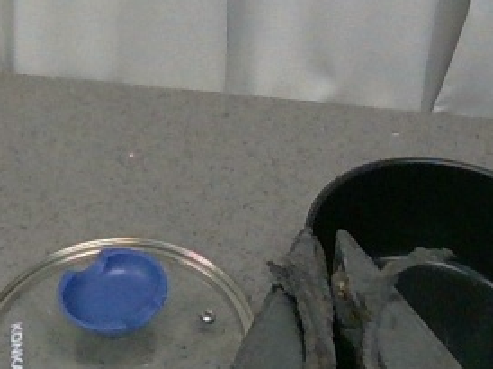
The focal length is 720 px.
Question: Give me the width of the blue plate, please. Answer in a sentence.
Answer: Width-wise, the blue plate comes in at 5.9 cm.

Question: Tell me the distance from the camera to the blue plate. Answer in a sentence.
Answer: The distance from the camera to the blue plate is 40.9 cm.

